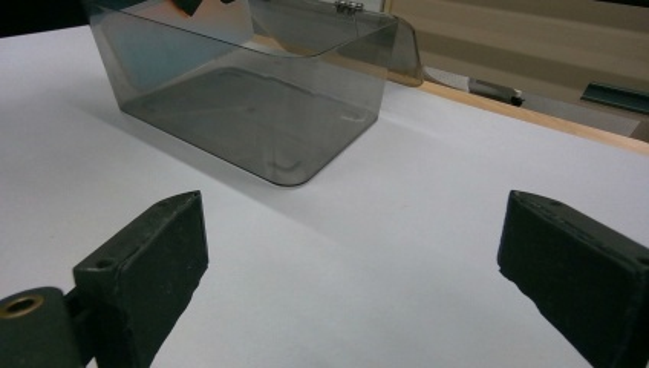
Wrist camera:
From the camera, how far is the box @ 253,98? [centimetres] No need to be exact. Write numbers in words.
twenty-two centimetres
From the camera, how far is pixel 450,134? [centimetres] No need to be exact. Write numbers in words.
thirty-four centimetres
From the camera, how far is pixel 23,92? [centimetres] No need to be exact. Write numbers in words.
thirty-four centimetres
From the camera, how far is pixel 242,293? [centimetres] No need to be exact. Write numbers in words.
eighteen centimetres
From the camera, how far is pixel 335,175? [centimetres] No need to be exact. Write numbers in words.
twenty-seven centimetres
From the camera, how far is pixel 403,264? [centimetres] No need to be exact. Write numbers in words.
twenty centimetres
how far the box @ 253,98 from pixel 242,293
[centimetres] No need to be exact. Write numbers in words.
twelve centimetres
